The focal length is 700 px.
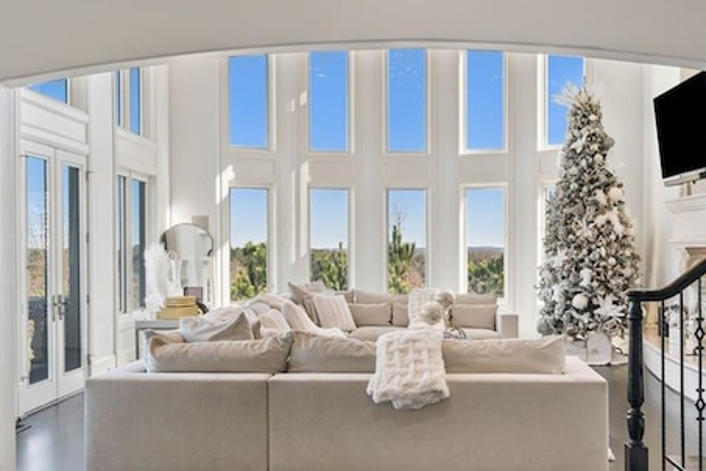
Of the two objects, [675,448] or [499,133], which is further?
[499,133]

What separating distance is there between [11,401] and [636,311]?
10.7 ft

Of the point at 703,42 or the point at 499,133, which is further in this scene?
the point at 499,133

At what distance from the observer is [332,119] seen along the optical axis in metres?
11.4

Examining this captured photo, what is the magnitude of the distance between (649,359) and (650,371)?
333 mm

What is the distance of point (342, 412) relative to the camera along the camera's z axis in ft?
13.8

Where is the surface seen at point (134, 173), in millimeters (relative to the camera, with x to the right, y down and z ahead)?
(-2798, -788, 9259)

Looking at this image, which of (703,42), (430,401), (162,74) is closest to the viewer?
(703,42)

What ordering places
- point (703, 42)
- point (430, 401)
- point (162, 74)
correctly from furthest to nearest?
point (162, 74)
point (430, 401)
point (703, 42)

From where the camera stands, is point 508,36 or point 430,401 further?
point 430,401

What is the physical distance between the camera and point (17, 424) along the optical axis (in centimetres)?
596

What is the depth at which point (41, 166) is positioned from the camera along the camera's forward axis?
6789 mm

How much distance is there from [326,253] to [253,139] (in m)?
2.12

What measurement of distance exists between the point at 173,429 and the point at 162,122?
22.1 feet

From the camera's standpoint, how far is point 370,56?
11166mm

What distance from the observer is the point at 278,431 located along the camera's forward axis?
426 cm

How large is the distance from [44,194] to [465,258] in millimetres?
6297

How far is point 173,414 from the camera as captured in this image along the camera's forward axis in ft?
14.2

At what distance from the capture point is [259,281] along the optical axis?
11009 mm

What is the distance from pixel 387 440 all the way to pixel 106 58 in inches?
103

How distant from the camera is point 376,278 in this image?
11111 millimetres

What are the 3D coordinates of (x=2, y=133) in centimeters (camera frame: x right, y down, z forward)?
(-175, -51, 366)

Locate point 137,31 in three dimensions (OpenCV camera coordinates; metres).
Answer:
(-1.05, -1.00, 3.56)
